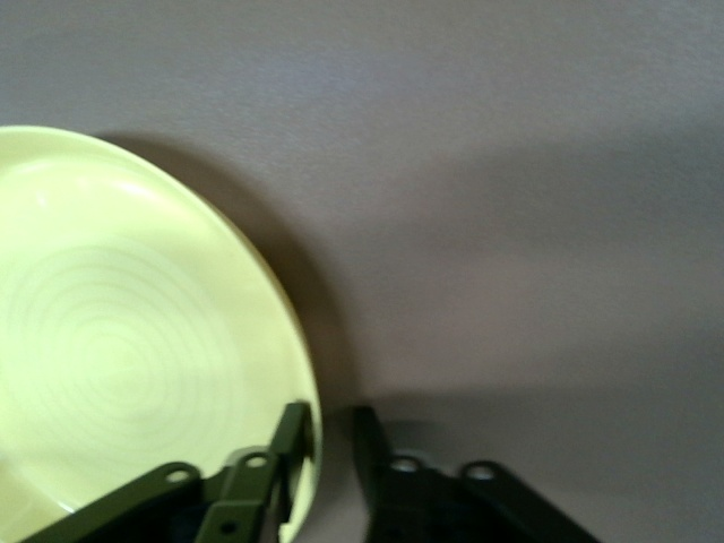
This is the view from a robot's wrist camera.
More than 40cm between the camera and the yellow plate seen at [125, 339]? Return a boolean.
False
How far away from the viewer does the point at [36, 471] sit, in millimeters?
Approximately 195mm.
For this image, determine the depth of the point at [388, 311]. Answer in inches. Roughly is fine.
It's roughly 6in from the lens.
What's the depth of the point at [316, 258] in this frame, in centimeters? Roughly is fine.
Looks like 15cm.
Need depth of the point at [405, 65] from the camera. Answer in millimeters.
It's 125mm away.
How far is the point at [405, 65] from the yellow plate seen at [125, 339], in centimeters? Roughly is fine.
My estimate is 14cm.
